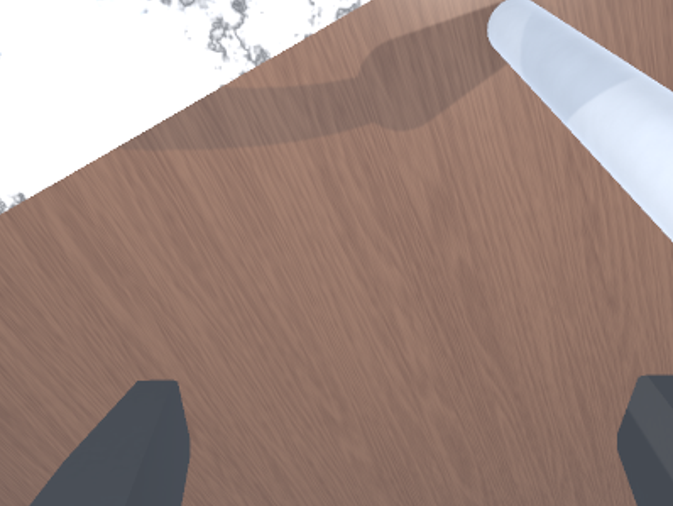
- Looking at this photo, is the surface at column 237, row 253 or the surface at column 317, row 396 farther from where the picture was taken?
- the surface at column 317, row 396
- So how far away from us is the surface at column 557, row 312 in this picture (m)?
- 1.35 metres
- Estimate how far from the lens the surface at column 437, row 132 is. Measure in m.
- 1.15 metres
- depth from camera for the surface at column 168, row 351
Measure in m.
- 1.40 metres
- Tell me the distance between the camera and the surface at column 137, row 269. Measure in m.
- 1.30 metres
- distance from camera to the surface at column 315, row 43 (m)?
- 1.08 metres
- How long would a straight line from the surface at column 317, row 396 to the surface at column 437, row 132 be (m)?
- 0.68 metres
